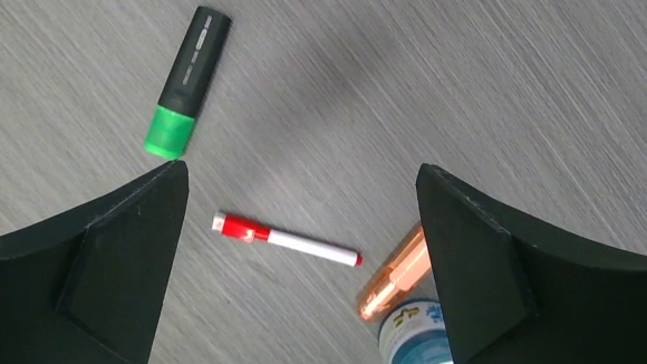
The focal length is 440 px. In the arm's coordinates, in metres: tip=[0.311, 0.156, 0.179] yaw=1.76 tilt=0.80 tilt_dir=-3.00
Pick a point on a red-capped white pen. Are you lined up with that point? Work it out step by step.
Red-capped white pen: pixel (286, 239)
Where the gripper would land if lowered vertically: (292, 127)
Offset right in the image ~ -0.004 m
Offset up in the image ~ -0.080 m
Image right, in the arm's axes = (cos(yaw), sin(yaw)) = (cos(1.76), sin(1.76)) = (-0.188, 0.982)
Image up, in the arm's axes = (-sin(yaw), cos(yaw)) = (-0.982, -0.188)
Move = offset right * image right + offset up * image up = -0.004 * (-0.188, 0.982) + (-0.080) * (-0.982, -0.188) = (0.079, 0.011) m
Target = tip + move = (0.311, 0.156) + (0.079, 0.011) = (0.390, 0.167) m
Length of the move = sqrt(0.079**2 + 0.011**2) = 0.080 m
Lined up (within 0.02 m)? 0.080 >= 0.02, so no
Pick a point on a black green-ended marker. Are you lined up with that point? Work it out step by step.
Black green-ended marker: pixel (186, 82)
Where the gripper would land if lowered vertically: (292, 127)
Offset right in the image ~ -0.071 m
Offset up in the image ~ 0.032 m
Image right, in the arm's axes = (cos(yaw), sin(yaw)) = (cos(1.76), sin(1.76)) = (-0.188, 0.982)
Image up, in the arm's axes = (-sin(yaw), cos(yaw)) = (-0.982, -0.188)
Move = offset right * image right + offset up * image up = -0.071 * (-0.188, 0.982) + 0.032 * (-0.982, -0.188) = (-0.018, -0.076) m
Target = tip + move = (0.311, 0.156) + (-0.018, -0.076) = (0.293, 0.080) m
Length of the move = sqrt((-0.018)**2 + (-0.076)**2) = 0.078 m
Lined up (within 0.02 m)? 0.078 >= 0.02, so no
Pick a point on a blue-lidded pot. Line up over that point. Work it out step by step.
Blue-lidded pot: pixel (418, 348)
Where the gripper would land if lowered vertically: (292, 127)
Offset right in the image ~ 0.082 m
Offset up in the image ~ -0.138 m
Image right, in the arm's axes = (cos(yaw), sin(yaw)) = (cos(1.76), sin(1.76)) = (-0.188, 0.982)
Image up, in the arm's axes = (-sin(yaw), cos(yaw)) = (-0.982, -0.188)
Move = offset right * image right + offset up * image up = 0.082 * (-0.188, 0.982) + (-0.138) * (-0.982, -0.188) = (0.120, 0.106) m
Target = tip + move = (0.311, 0.156) + (0.120, 0.106) = (0.431, 0.262) m
Length of the move = sqrt(0.120**2 + 0.106**2) = 0.160 m
Lined up before moving (within 0.02 m)? 0.160 >= 0.02, so no
